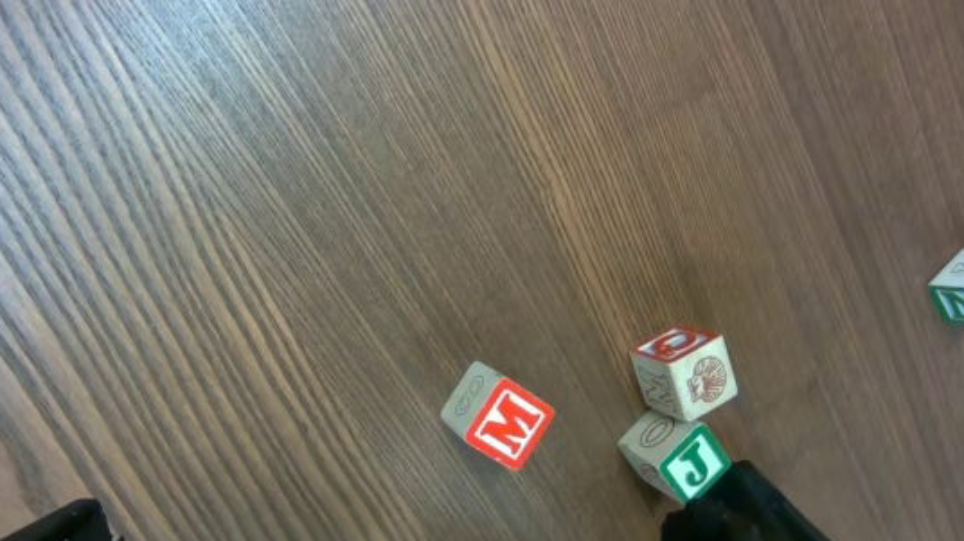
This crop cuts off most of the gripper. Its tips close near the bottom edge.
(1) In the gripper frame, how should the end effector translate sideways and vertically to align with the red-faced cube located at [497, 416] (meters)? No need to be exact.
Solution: right 0.04m and down 0.06m
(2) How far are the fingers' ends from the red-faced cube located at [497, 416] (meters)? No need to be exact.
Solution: 0.14m
